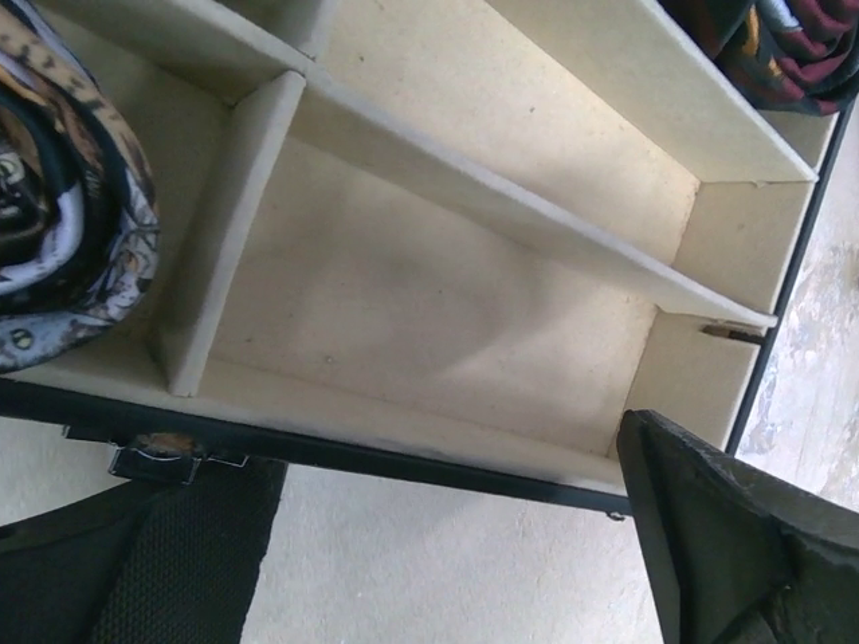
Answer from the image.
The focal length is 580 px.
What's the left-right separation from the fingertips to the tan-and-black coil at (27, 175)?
5.1 centimetres to the left, approximately.
